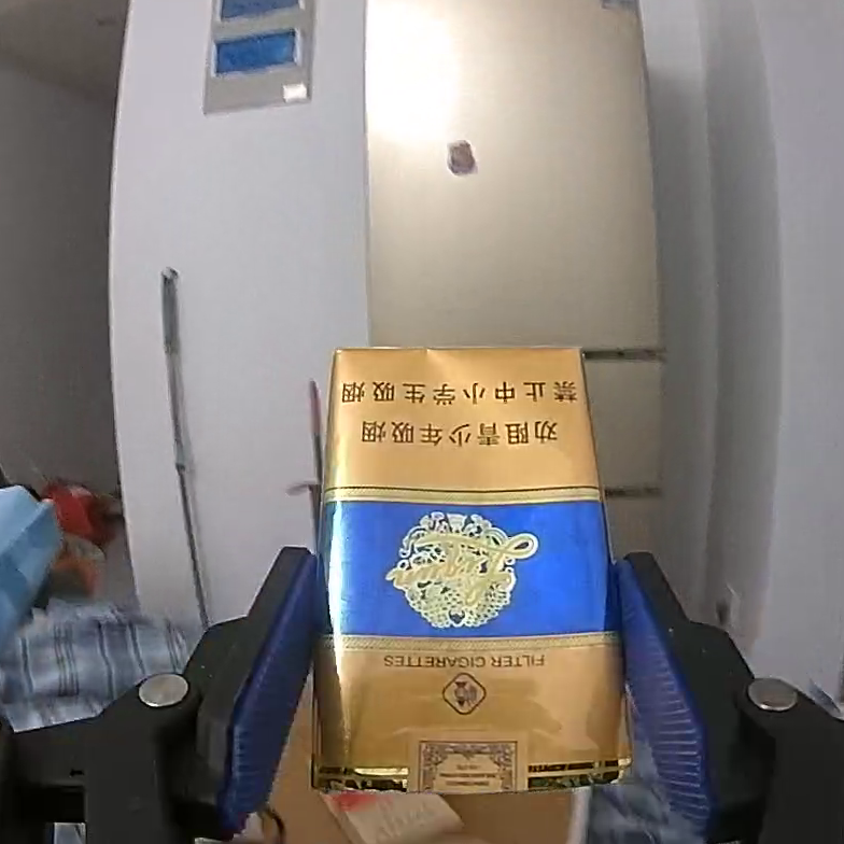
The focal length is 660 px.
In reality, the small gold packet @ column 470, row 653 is 4.9 centimetres wide.
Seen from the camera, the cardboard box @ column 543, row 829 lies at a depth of 32.8 centimetres.
